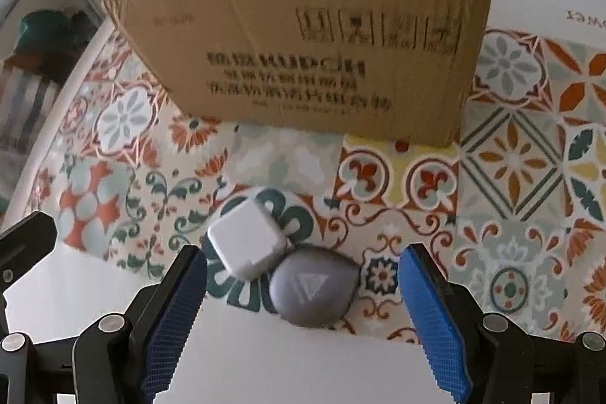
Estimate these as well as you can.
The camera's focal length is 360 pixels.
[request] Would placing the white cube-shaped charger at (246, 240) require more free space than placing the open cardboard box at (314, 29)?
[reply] no
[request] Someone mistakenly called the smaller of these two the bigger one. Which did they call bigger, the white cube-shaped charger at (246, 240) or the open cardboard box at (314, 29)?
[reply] the white cube-shaped charger
